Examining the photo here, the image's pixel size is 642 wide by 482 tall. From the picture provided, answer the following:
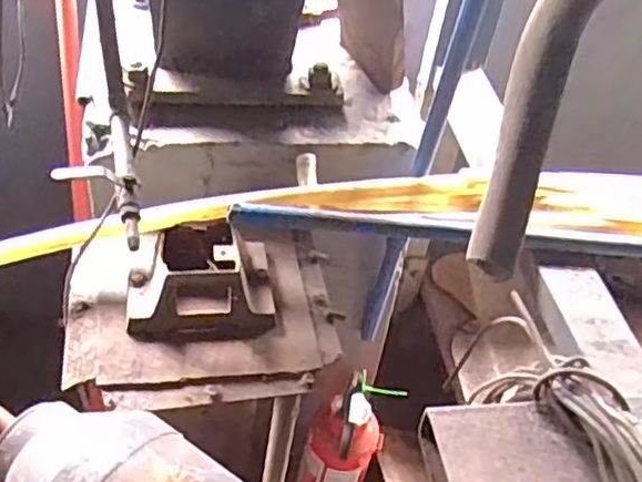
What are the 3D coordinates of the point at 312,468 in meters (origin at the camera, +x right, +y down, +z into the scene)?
(-0.018, 0.445, 1.399)

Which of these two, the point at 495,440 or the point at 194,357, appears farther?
the point at 194,357

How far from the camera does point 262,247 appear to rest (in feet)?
3.210

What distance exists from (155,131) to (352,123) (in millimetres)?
287

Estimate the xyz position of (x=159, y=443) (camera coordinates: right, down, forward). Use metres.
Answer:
(-0.098, 0.123, 0.430)

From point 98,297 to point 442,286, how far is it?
2.978ft

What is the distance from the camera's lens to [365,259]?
4.074 feet

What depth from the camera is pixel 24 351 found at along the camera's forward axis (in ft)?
5.579

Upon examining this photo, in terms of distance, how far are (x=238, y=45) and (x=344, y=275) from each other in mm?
451

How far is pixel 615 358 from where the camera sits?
2.772ft

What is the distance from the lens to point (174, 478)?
41.2cm

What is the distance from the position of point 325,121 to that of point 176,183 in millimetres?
236

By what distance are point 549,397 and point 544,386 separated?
12mm

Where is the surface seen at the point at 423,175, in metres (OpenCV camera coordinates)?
(0.139, -0.089, 0.989)

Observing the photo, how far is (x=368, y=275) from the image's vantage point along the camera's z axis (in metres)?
1.261

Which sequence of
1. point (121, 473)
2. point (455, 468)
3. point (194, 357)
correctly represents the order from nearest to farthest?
point (121, 473) → point (455, 468) → point (194, 357)

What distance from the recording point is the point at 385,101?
1118 mm

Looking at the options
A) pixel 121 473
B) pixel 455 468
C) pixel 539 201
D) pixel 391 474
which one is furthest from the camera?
pixel 391 474

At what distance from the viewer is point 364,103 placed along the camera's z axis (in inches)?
43.69

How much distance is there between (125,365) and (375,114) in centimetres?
52.9

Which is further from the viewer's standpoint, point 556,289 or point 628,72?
point 628,72

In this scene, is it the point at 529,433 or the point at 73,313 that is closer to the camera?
the point at 529,433

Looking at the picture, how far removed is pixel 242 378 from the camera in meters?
0.852
